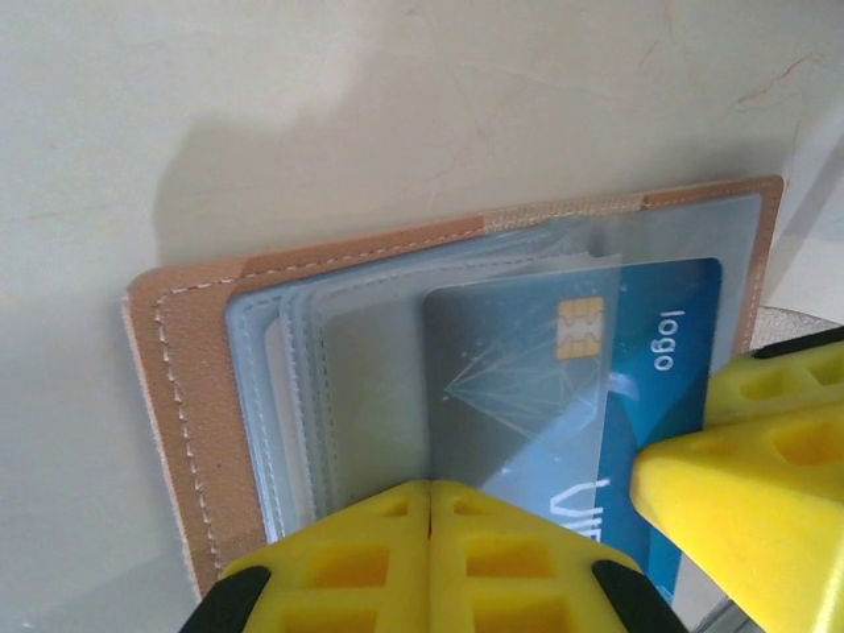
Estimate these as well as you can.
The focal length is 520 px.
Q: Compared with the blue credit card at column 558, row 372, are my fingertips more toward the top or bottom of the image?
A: Bottom.
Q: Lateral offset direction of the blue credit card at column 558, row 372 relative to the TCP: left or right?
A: Right.
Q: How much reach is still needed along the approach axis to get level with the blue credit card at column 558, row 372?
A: 1.2 centimetres.
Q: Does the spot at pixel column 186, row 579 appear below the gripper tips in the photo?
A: Yes.
